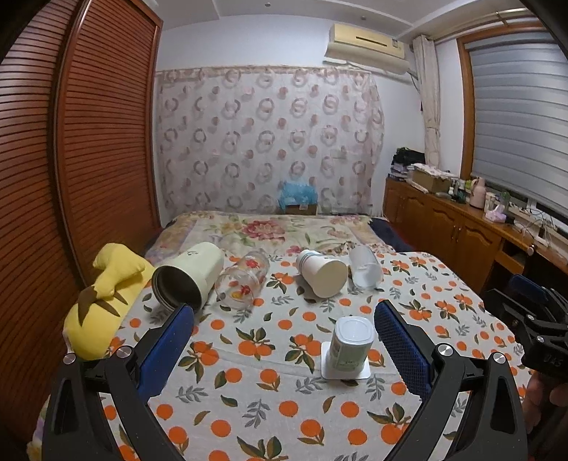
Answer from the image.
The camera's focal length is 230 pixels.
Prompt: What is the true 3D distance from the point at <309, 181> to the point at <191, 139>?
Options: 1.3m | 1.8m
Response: 1.3m

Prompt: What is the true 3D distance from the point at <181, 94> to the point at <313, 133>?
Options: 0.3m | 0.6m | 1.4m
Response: 1.4m

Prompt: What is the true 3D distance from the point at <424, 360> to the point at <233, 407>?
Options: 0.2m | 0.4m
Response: 0.2m

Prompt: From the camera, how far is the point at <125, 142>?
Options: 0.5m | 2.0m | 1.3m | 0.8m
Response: 0.8m

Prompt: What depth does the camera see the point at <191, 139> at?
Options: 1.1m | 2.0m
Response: 2.0m

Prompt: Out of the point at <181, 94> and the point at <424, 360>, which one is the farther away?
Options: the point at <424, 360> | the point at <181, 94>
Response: the point at <181, 94>

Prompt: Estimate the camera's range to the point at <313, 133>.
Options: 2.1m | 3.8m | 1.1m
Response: 2.1m

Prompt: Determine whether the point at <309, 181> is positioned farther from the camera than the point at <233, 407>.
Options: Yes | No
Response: Yes

